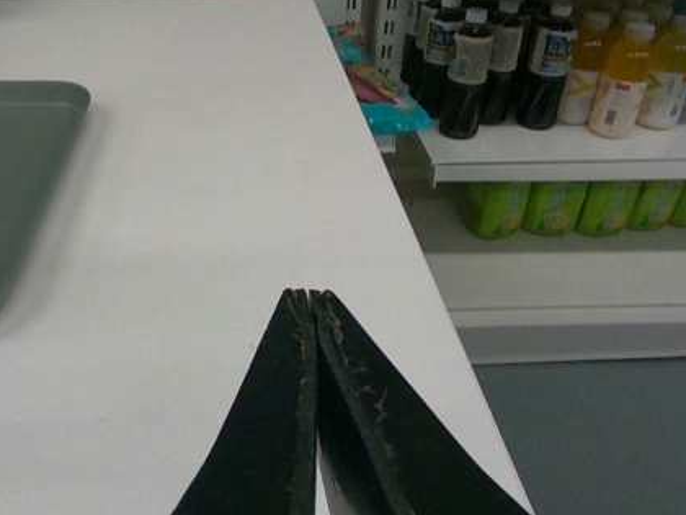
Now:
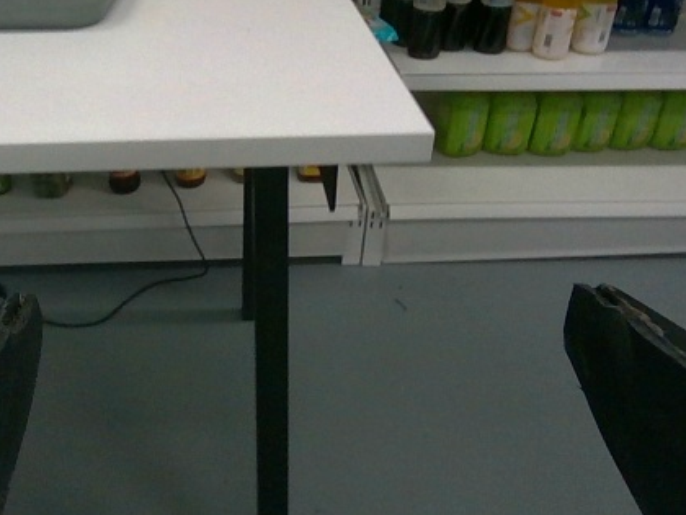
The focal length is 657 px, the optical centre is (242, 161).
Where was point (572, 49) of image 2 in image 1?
[637, 124]
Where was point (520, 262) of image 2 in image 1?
[566, 365]
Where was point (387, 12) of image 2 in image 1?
[412, 76]
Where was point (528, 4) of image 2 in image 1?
[586, 71]
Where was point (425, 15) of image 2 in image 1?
[462, 88]
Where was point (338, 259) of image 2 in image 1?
hidden
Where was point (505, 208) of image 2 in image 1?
[554, 313]
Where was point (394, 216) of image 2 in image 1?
hidden
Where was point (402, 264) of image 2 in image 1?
hidden
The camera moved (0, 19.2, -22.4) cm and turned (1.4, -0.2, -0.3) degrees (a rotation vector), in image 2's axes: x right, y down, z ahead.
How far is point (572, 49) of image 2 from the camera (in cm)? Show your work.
Match in image 1: (637, 124)
Lens distortion: small
Without the rotation = (637, 124) rotated by (-1.4, 0.2, 0.3) degrees = (640, 142)
Shift in y = 142 - 49 = 93 px
Pixels from centre = 142 - 161 = -19 px
Depth = (focal length * move down - pixels from centre * move ahead) / shift = (657 * 19.2 - (-19) * (-22.4)) / 93 = (12614.4 - 425.6) / 93 = 12188.8 / 93 = 131.1 cm
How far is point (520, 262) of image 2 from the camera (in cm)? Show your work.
Match in image 1: (566, 365)
Lens distortion: small
Without the rotation = (566, 365) rotated by (-1.4, 0.2, 0.3) degrees = (570, 385)
Shift in y = 385 - 262 = 123 px
Pixels from centre = 385 - 161 = 224 px
Depth = (focal length * move down - pixels from centre * move ahead) / shift = (657 * 19.2 - 224 * (-22.4)) / 123 = (12614.4 - (-5017.6)) / 123 = 17632 / 123 = 143.3 cm
